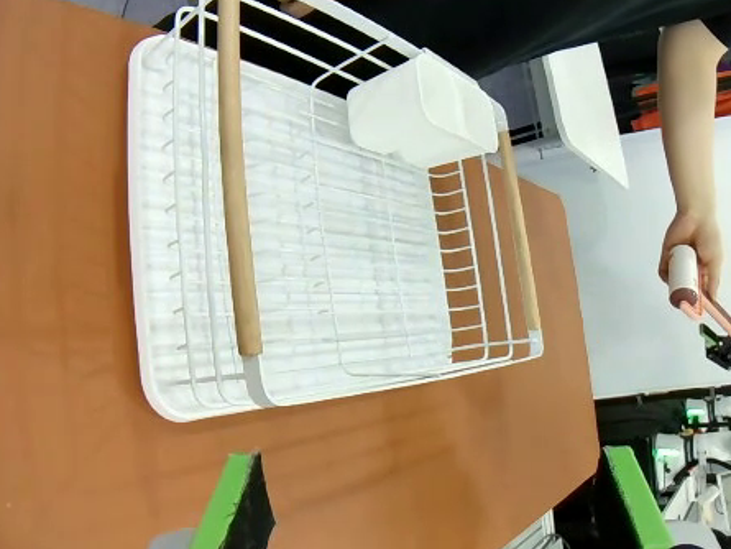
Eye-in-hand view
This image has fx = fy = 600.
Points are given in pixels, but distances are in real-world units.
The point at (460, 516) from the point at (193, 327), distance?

43.8 centimetres

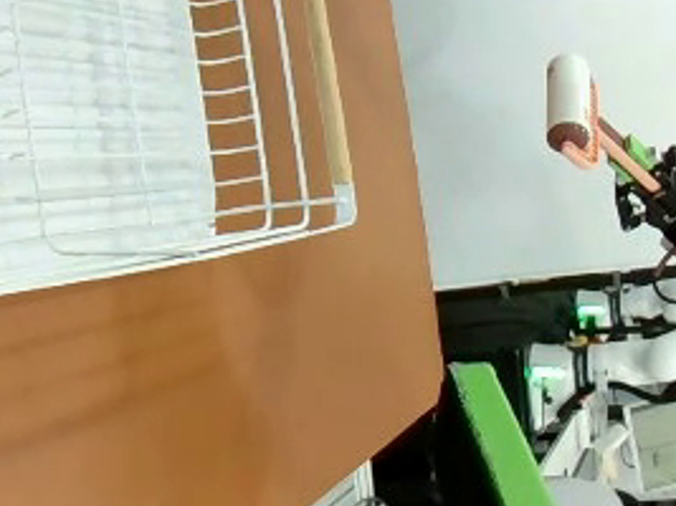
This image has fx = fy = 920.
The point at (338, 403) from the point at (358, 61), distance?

42.7 centimetres

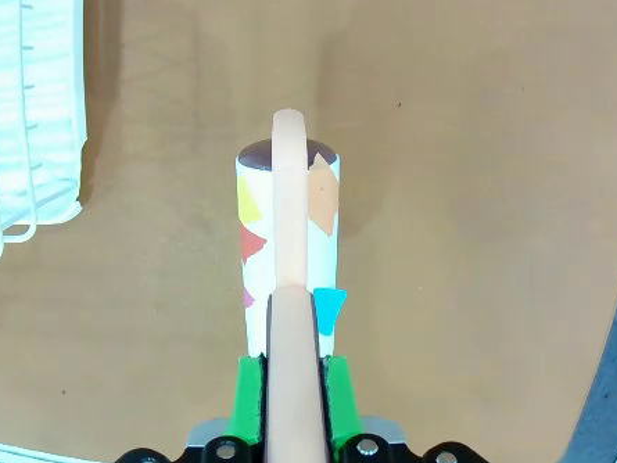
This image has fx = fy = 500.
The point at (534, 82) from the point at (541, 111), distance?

2.0 centimetres

